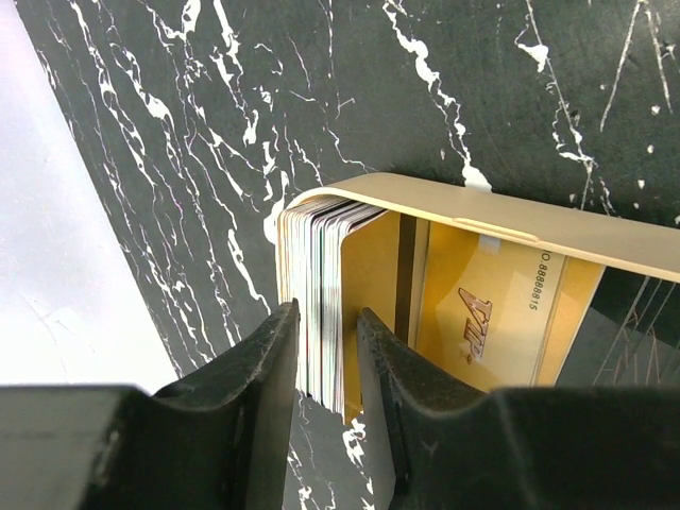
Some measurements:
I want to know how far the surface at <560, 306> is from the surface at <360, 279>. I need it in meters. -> 0.071 metres
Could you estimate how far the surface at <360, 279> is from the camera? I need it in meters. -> 0.141 metres
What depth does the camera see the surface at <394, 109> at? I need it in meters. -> 0.175 metres
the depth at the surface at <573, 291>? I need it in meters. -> 0.140 metres
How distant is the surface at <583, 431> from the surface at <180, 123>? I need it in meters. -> 0.299 metres
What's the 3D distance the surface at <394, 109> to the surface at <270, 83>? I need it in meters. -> 0.077 metres
